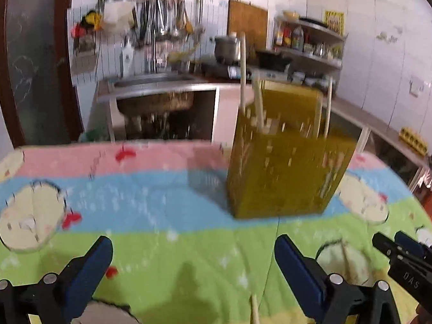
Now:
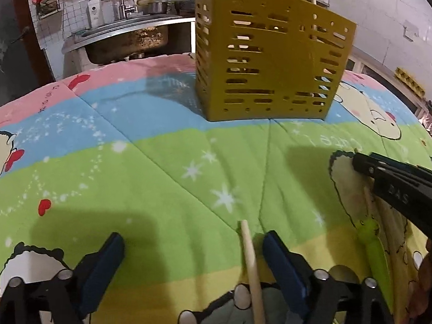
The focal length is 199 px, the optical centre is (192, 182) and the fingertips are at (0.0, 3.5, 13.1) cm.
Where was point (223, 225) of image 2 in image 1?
[240, 297]
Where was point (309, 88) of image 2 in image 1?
[312, 195]
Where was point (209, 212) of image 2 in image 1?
[233, 288]
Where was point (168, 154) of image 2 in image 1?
[207, 247]
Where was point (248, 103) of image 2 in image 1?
[266, 207]
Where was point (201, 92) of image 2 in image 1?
[230, 191]
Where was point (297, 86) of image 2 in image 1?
[303, 196]
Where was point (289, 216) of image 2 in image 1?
[282, 293]
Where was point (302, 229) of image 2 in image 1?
[290, 301]
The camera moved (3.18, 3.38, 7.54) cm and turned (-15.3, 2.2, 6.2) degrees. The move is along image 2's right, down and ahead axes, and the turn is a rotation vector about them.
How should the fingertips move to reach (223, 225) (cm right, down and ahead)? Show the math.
In image 1: (240, 297)
Lens distortion: too large to triangulate
Depth ≈ 11.9 cm
Right of the camera = (x - centre x) · depth / focal length = (223 - 192) · 11.9 / 199 = 1.9 cm
Down from the camera = (y - centre y) · depth / focal length = (225 - 182) · 11.9 / 199 = 2.6 cm
From the fingertips = (right, down, depth) - fingertips = (1.9, 2.6, 11.9) - (0.0, 3.5, 13.1) = (1.9, -0.9, -1.2) cm
Between the fingers? maybe
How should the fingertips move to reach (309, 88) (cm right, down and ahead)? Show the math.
In image 1: (312, 195)
Lens distortion: too large to triangulate
Depth ≈ 16.0 cm
Right of the camera ≈ 12.0 cm
Down from the camera ≈ -9.6 cm
From the fingertips = (right, down, depth) - fingertips = (12.0, -9.6, 16.0) - (0.0, 3.5, 13.1) = (12.0, -13.1, 2.9) cm
Between the fingers? no
